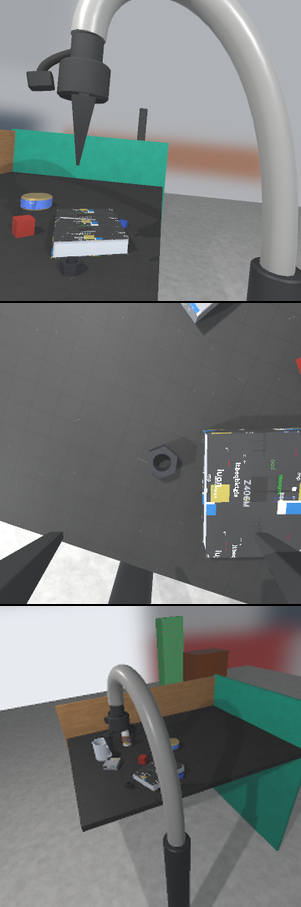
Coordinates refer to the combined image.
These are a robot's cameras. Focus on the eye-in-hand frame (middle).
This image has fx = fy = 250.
From the viewpoint of this photo, the nut @ [158, 470] is 11.2 inches away.
In camera coordinates, the book @ [287, 483] has a depth of 10.2 inches.
In this image, the depth of the point at [246, 386] is roughly 10.7 inches.
As the crow flies, the book @ [287, 483] to the nut @ [158, 470] is 5.5 inches.
In camera coordinates, the point at [200, 473] has a depth of 11.6 inches.
The depth of the point at [214, 304] is 9.8 inches.
The point at [217, 336] appears at a camera distance of 10.4 inches.
